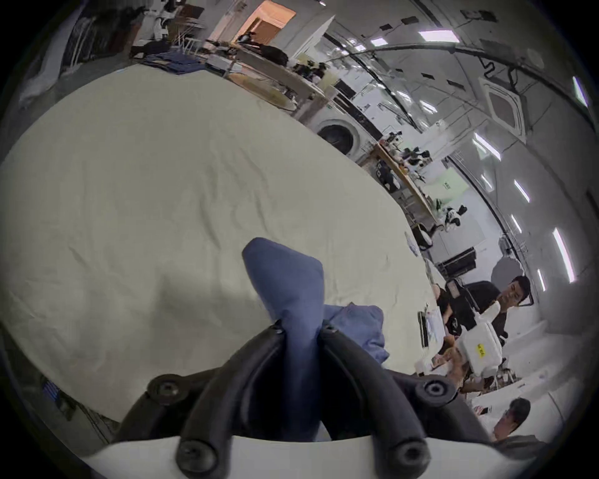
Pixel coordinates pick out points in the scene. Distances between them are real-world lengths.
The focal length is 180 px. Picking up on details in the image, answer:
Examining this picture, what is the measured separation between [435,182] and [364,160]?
4584mm

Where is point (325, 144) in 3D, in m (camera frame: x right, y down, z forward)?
(0.143, -0.528, 0.884)

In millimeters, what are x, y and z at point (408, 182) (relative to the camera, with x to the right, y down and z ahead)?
(1227, -648, 1693)

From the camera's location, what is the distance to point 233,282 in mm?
237

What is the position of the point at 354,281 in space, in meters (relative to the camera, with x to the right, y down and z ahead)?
(0.134, 0.101, 0.417)

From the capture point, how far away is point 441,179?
13.649ft

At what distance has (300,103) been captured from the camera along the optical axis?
1352 mm

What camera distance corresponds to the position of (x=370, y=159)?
1.591 m

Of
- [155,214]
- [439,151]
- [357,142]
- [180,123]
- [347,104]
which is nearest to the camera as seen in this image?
[155,214]

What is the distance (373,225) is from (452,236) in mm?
4980

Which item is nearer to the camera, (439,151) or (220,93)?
(220,93)

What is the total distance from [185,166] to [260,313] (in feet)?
0.944

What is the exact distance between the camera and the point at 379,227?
0.722m

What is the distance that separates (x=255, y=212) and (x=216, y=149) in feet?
0.597

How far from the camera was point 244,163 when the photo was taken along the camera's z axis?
372 mm

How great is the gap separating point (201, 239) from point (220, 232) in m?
0.034

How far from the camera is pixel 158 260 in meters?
0.180

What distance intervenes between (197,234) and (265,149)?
0.341 metres

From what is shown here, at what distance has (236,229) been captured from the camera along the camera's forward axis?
0.927 feet

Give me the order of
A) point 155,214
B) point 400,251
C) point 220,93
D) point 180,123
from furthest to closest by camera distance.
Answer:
point 400,251 → point 220,93 → point 180,123 → point 155,214

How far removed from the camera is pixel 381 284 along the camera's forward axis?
0.500 metres

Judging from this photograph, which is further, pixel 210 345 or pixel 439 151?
pixel 439 151
